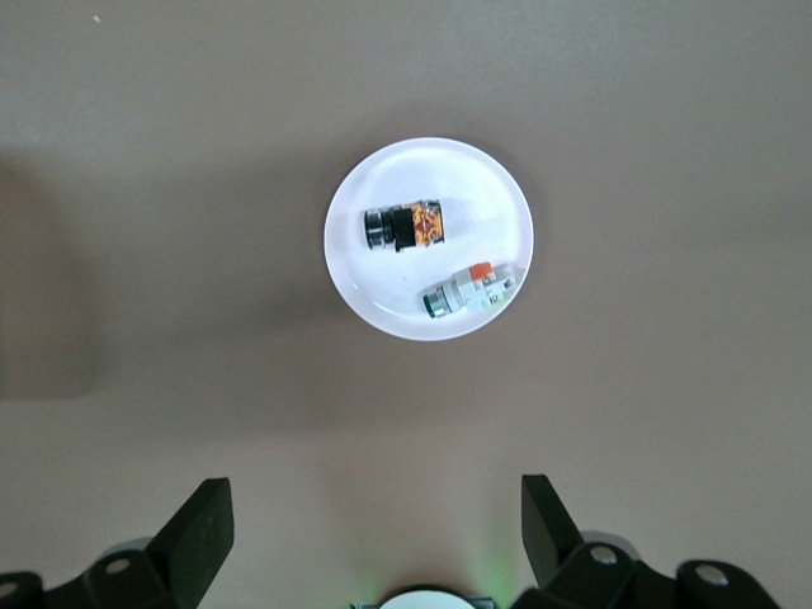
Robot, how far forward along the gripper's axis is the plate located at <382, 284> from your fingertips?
31.0 cm
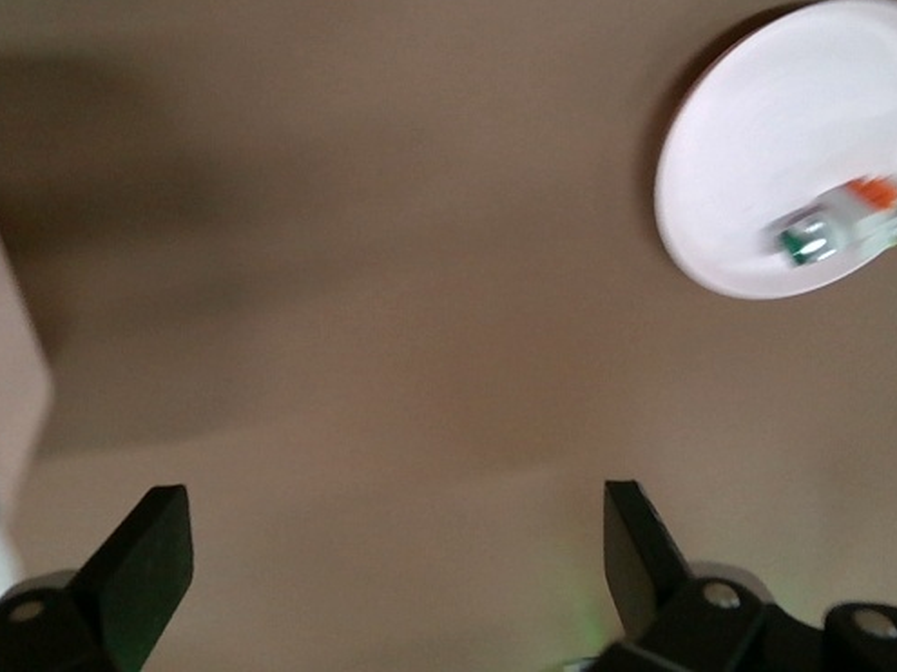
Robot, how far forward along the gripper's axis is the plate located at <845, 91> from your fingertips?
25.3 cm
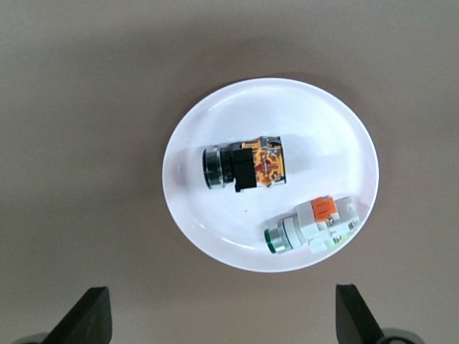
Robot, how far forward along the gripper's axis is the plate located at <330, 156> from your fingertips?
17.3 cm
